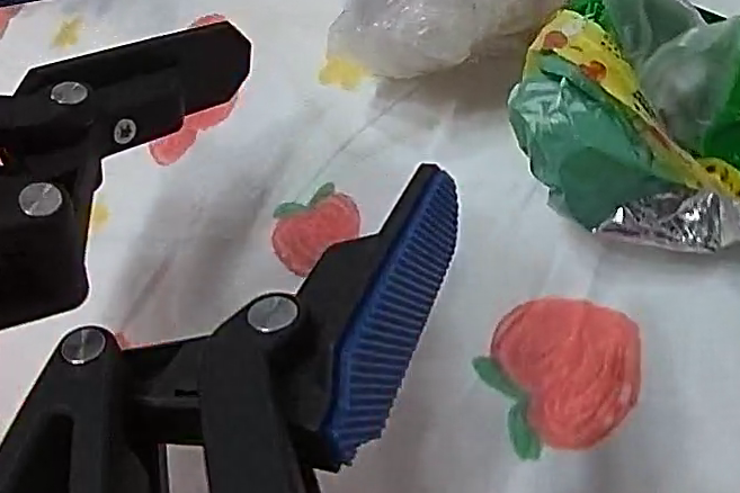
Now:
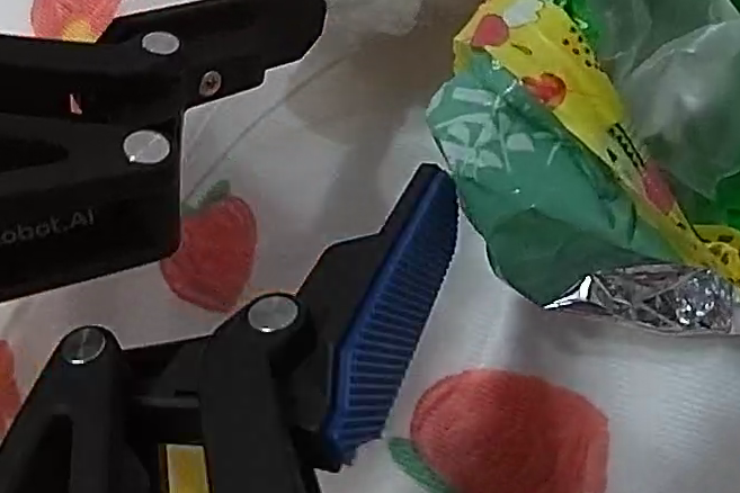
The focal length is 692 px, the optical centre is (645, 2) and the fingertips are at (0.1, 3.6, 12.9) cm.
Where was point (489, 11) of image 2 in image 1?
[551, 29]
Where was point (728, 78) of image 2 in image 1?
[704, 64]
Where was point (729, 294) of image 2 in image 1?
[719, 211]
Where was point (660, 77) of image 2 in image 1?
[661, 65]
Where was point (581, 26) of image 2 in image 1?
[610, 34]
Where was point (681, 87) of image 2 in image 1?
[675, 73]
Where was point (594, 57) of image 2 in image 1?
[620, 53]
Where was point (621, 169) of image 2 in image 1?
[642, 116]
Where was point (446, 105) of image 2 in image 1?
[522, 93]
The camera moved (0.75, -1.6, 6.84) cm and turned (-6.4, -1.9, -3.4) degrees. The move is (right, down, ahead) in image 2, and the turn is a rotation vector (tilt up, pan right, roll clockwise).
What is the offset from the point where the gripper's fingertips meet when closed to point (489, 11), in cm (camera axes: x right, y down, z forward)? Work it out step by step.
Match in image 1: (551, 29)
Lens distortion: small
Corrected for the turn = (551, 29) rotated by (6.4, 1.9, 3.4) degrees = (575, -53)
Disparity in x = 575 - 489 = 86 px
Pixels from centre = 575 - 645 = -70 px
Depth = (focal length * move right - pixels from centre * move ahead) / disparity = (692 * 0.75 - (-70) * 6.84) / 86 = (519 - (-478.8)) / 86 = 997.8 / 86 = 11.6 cm
Right of the camera = (x - centre x) * depth / focal length = (489 - 645) * 11.6 / 692 = -2.6 cm
Down from the camera = (y - centre y) * depth / focal length = (11 - 2) * 11.6 / 692 = 0.2 cm
Offset = (right, down, depth) - fingertips = (-2.6, 0.2, 11.6) - (0.1, 3.6, 12.9) = (-2.7, -3.4, -1.3) cm
Between the fingers? no
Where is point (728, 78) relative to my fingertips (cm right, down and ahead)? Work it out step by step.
Match in image 1: (704, 64)
Lens distortion: small
Corrected for the turn = (704, 64) rotated by (6.4, 1.9, 3.4) degrees = (725, -9)
Disparity in y = -9 - 78 = -87 px
Pixels from centre = -9 - 2 = -11 px
Depth = (focal length * move down - pixels from centre * move ahead) / disparity = (692 * (-1.6) - (-11) * 6.84) / (-87) = (-1107.2 - (-75.24)) / (-87) = -1031.96 / (-87) = 11.9 cm
Right of the camera = (x - centre x) * depth / focal length = (728 - 645) * 11.9 / 692 = 1.4 cm
Down from the camera = (y - centre y) * depth / focal length = (78 - 2) * 11.9 / 692 = 1.3 cm
Offset = (right, down, depth) - fingertips = (1.4, 1.3, 11.9) - (0.1, 3.6, 12.9) = (1.3, -2.3, -1.0) cm
Between the fingers? no
